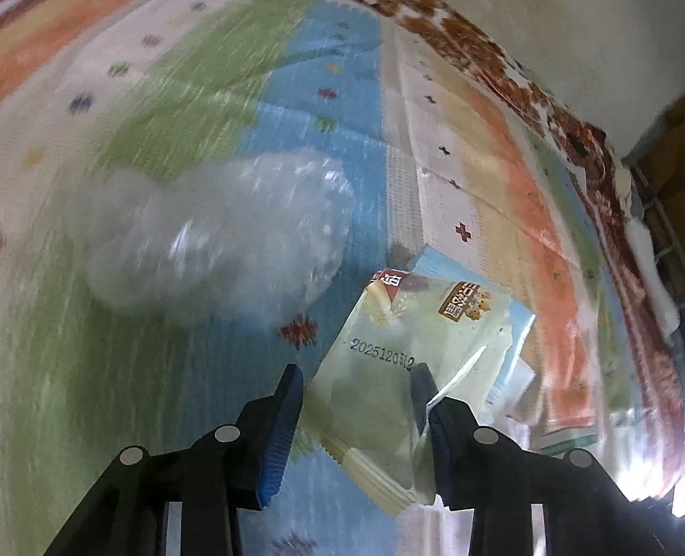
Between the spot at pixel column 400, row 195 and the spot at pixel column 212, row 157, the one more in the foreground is the spot at pixel column 212, row 157.
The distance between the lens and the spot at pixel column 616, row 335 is forty-one centimetres.
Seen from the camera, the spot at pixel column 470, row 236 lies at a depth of twenty-nine centimetres.
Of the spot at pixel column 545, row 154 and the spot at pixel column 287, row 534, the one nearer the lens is the spot at pixel column 287, row 534.
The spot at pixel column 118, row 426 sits eleven centimetres from the camera.
